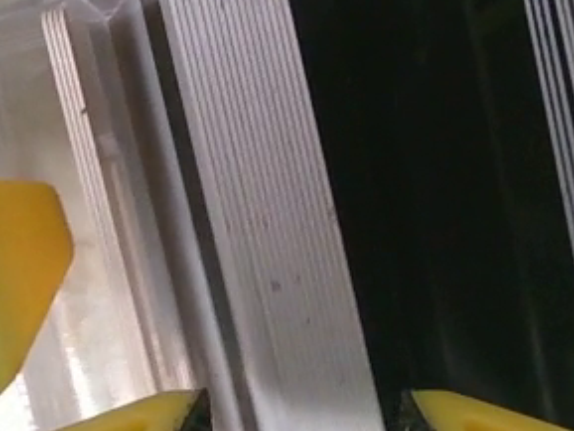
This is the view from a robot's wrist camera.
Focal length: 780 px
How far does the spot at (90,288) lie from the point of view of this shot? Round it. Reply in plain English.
7 inches from the camera.
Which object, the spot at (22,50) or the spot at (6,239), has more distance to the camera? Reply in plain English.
Looks like the spot at (22,50).
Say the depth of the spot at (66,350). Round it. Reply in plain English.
The camera is 8 inches from the spot at (66,350).
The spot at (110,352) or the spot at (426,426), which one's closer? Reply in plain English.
Going with the spot at (426,426).
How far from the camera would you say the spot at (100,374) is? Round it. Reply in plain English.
Roughly 8 inches from the viewpoint.
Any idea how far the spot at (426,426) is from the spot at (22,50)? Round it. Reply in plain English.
Around 5 inches, point to point.
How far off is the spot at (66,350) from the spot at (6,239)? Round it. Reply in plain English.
Somewhere around 3 inches.
